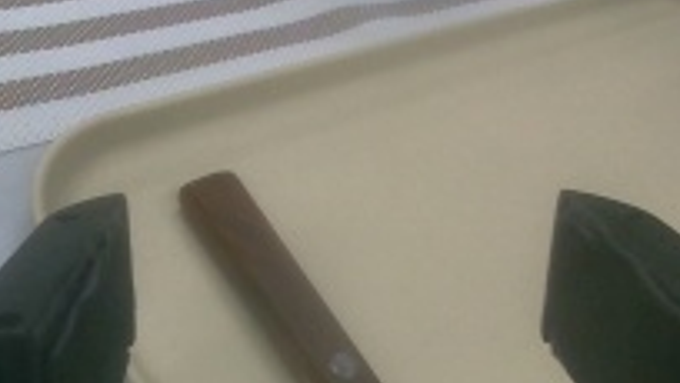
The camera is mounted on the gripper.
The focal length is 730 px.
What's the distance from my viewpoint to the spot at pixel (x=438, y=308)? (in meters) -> roughly 0.196 m
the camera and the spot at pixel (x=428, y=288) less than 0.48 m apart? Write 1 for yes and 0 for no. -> 1
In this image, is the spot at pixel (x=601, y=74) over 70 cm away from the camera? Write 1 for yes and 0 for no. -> 0
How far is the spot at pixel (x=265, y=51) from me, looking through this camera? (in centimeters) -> roughly 25.3 cm
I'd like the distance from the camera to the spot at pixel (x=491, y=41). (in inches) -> roughly 12.0 in
